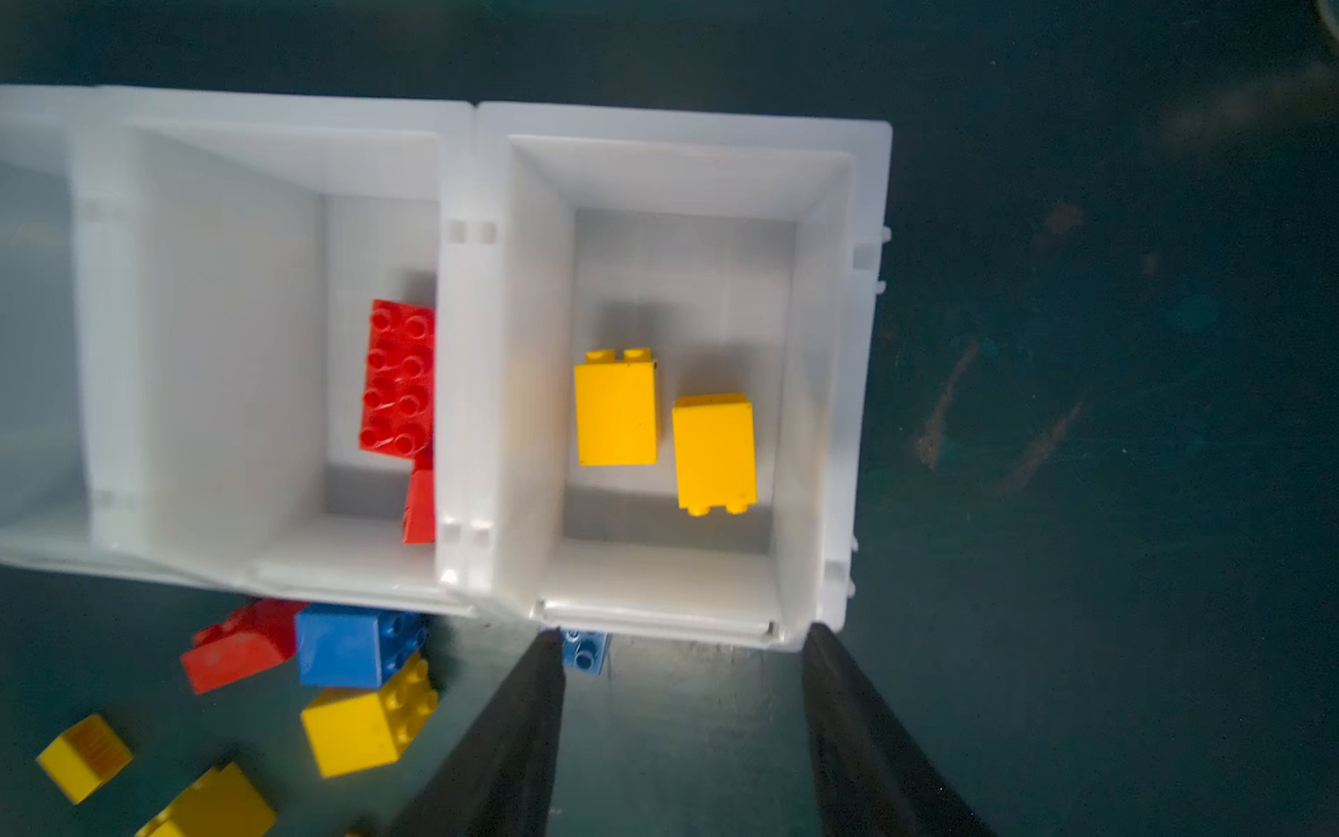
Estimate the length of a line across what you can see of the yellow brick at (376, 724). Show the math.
Real span ≈ 3.4 cm
Edges: (362, 690), (391, 762)
Apparent span = √((391 − 362)² + (762 − 690)²) = 78 px
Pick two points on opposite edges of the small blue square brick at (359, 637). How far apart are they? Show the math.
Real span ≈ 3.6 cm
Edges: (357, 687), (361, 607)
Apparent span = √((361 − 357)² + (687 − 607)²) = 80 px
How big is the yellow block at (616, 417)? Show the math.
Real span ≈ 4.3 cm
Edges: (613, 352), (619, 464)
Apparent span = √((619 − 613)² + (464 − 352)²) = 112 px
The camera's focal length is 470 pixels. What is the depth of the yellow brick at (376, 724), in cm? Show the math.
Distance = focal length × real span / apparent span = 470 × 3.4 / 78 = 20.5 cm
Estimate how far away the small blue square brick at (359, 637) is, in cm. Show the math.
Distance = focal length × real span / apparent span = 470 × 3.6 / 80 = 21.1 cm
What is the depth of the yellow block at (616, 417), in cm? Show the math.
Distance = focal length × real span / apparent span = 470 × 4.3 / 112 = 18.0 cm
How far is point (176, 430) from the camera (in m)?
0.163
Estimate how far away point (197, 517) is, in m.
0.172
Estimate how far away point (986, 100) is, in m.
0.200
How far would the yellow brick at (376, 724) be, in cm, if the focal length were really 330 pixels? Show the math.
Distance = focal length × real span / apparent span = 330 × 3.4 / 78 = 14.4 cm
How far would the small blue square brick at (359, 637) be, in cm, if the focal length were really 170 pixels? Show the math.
Distance = focal length × real span / apparent span = 170 × 3.6 / 80 = 7.7 cm
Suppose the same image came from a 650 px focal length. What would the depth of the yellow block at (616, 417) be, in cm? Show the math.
Distance = focal length × real span / apparent span = 650 × 4.3 / 112 = 25.0 cm
